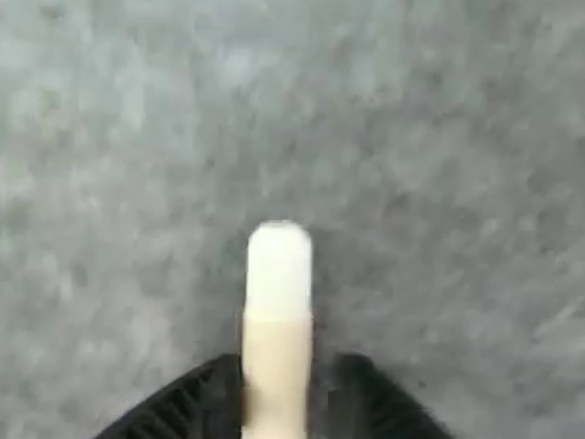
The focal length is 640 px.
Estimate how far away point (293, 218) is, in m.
0.117
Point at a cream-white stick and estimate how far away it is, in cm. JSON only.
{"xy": [277, 294], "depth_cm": 11.4}
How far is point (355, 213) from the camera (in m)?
0.116
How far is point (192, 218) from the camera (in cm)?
11.7
